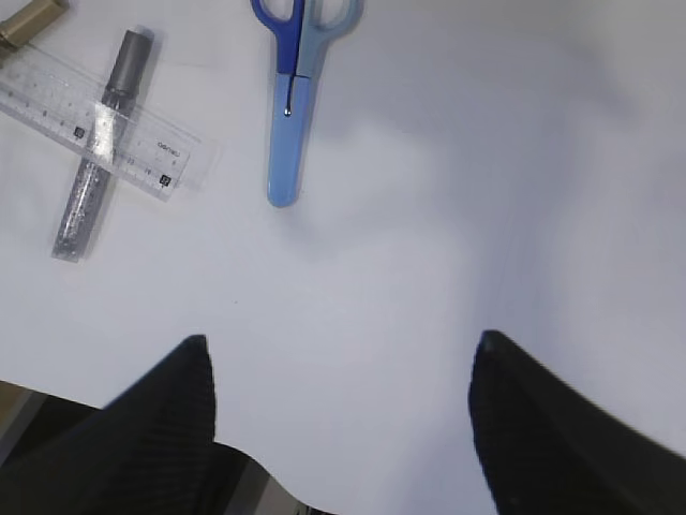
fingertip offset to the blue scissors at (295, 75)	left 1.9cm, up 3.7cm, forward 18.1cm
